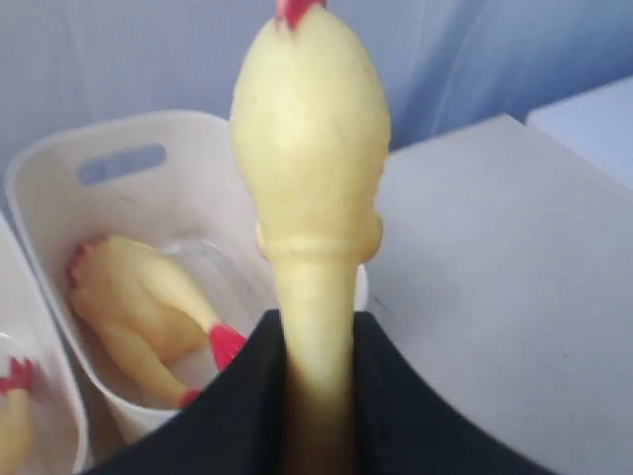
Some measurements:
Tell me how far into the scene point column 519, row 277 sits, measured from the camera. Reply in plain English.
Measured from the camera, point column 519, row 277 is 0.531 m away.
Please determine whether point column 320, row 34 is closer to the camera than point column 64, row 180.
Yes.
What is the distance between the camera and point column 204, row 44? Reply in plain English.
From the viewpoint of this photo, point column 204, row 44 is 0.528 m away.
